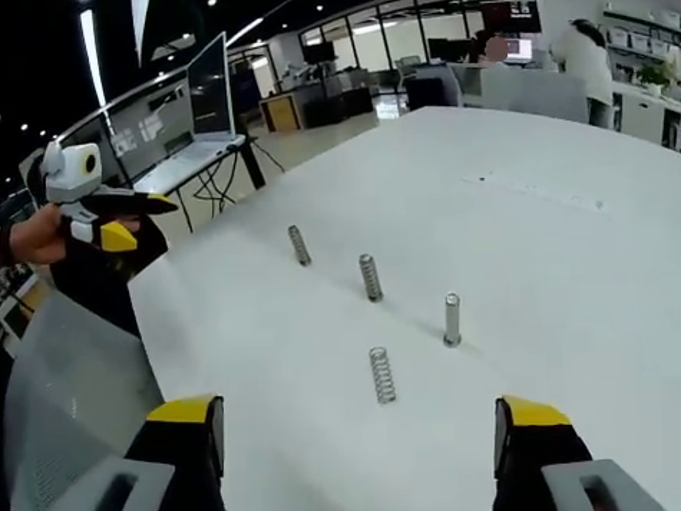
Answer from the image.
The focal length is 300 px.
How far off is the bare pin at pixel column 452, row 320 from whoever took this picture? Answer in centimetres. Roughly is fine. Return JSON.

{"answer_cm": 24}

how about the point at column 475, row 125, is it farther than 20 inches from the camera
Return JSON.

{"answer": true}

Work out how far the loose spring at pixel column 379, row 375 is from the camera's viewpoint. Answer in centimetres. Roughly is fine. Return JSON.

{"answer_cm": 26}

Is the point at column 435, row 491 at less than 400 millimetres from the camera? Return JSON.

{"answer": true}

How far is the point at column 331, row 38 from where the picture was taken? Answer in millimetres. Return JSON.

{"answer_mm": 4953}

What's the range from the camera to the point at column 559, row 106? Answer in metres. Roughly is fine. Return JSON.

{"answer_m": 0.84}

